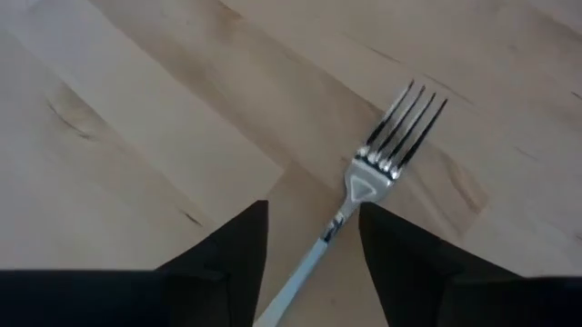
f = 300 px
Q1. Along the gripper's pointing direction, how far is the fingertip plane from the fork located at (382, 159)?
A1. 3.0 centimeters

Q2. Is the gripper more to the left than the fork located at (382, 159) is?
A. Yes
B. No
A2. A

